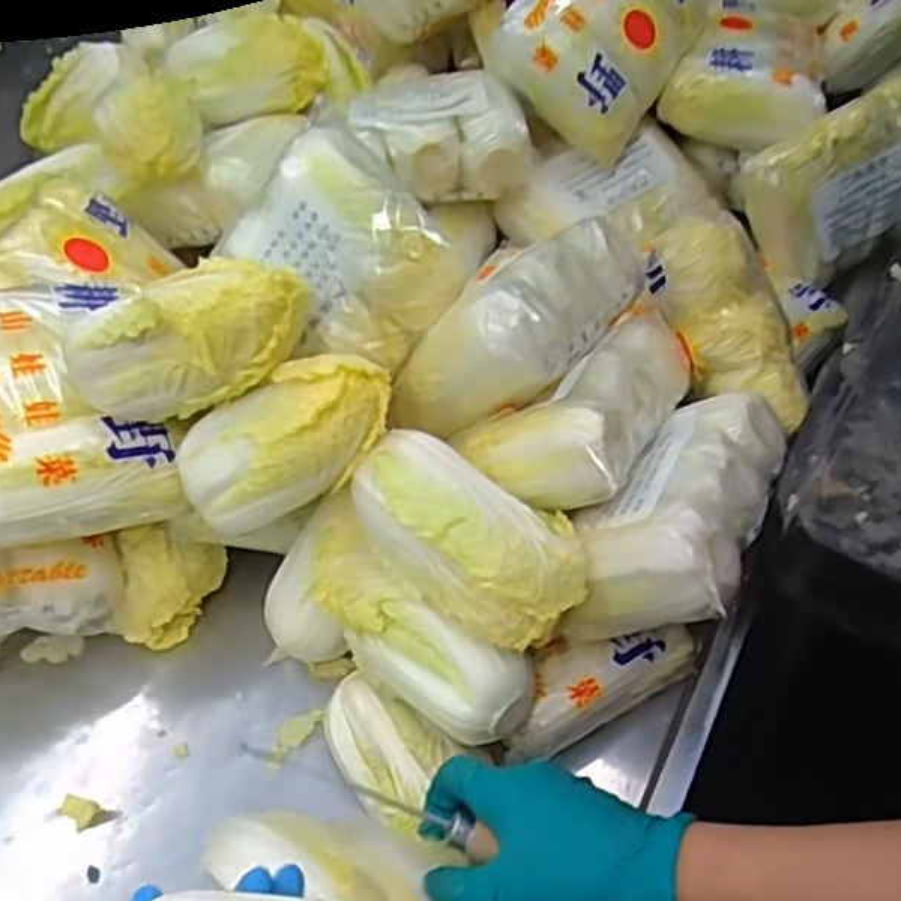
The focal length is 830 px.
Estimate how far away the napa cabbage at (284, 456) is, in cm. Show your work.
Edge pixels: (188, 501), (386, 371)
Physical span ≈ 14.0 cm
Span in pixels = √((386 − 188)² + (501 − 371)²) = 237 px
Depth = focal length × physical span ÷ span in pixels = 830 × 14.0 ÷ 237 = 49.0 cm
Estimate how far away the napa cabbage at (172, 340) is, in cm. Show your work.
Edge pixels: (75, 391), (309, 288)
Physical span ≈ 14.3 cm
Span in pixels = √((309 − 75)² + (391 − 288)²) = 256 px
Depth = focal length × physical span ÷ span in pixels = 830 × 14.3 ÷ 256 = 46.4 cm
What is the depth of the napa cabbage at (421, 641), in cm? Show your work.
Edge pixels: (310, 570), (533, 703)
Physical span ≈ 15.1 cm
Span in pixels = √((533 − 310)² + (703 − 570)²) = 260 px
Depth = focal length × physical span ÷ span in pixels = 830 × 15.1 ÷ 260 = 48.2 cm
